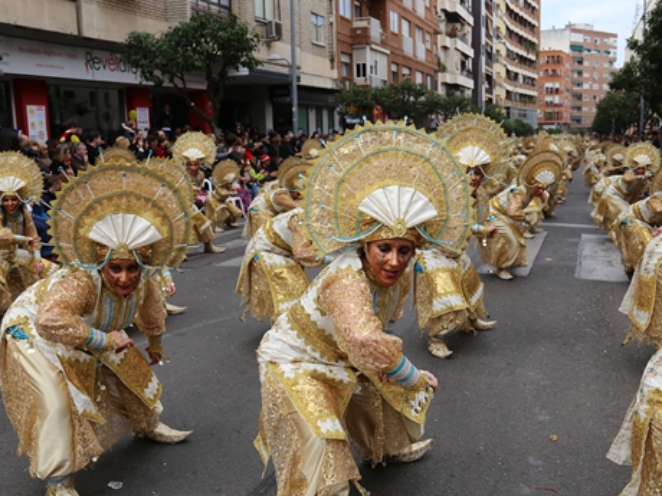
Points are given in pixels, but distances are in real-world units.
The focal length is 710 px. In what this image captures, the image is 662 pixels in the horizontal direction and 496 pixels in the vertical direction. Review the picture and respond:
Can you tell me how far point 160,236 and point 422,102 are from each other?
3223 centimetres

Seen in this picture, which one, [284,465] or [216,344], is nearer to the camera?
[284,465]

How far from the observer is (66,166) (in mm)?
10845

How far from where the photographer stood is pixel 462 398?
4916 mm

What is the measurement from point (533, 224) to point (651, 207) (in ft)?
17.7

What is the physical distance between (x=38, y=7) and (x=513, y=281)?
41.9 ft

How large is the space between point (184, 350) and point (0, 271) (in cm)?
253

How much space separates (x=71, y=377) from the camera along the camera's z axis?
336cm

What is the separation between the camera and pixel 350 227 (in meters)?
2.90

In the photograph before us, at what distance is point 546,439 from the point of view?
421cm

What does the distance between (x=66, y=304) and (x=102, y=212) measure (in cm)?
44

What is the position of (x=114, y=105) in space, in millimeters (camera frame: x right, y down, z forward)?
(-6144, -4022, 20369)

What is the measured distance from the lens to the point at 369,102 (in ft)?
98.0

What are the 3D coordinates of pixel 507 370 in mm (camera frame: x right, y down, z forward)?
(1384, 963, 5552)

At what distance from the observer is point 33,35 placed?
1650cm

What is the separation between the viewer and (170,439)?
4.17 meters

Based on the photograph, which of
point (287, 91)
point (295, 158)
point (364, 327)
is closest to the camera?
point (364, 327)

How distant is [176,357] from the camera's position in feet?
19.5

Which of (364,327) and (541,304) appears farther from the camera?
(541,304)

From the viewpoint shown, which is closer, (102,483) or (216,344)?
(102,483)

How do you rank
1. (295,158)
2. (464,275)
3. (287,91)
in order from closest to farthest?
(464,275) → (295,158) → (287,91)

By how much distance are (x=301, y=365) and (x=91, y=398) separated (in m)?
1.18

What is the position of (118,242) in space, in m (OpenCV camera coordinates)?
(-0.96, -0.02, 3.20)
